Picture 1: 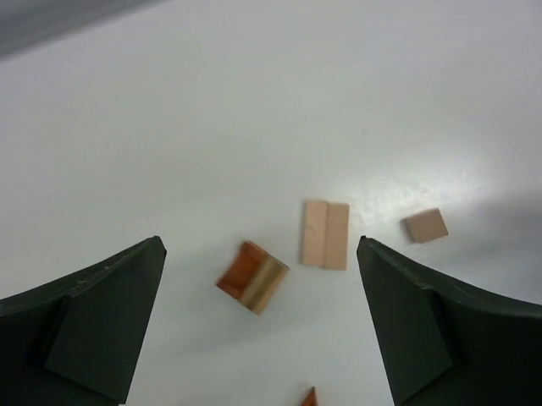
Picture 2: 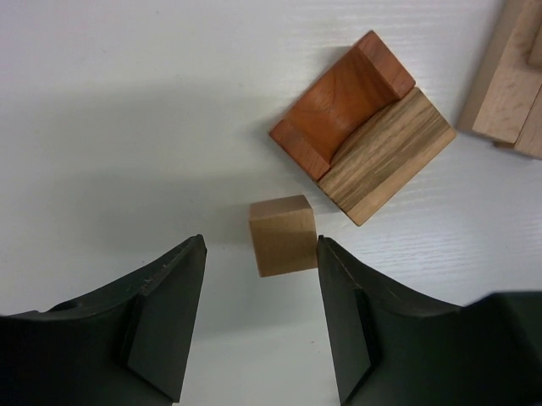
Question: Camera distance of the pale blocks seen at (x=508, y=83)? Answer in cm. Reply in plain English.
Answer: Maybe 15.5 centimeters.

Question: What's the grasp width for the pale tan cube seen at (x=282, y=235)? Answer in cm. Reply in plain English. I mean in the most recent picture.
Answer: About 2.9 centimeters across.

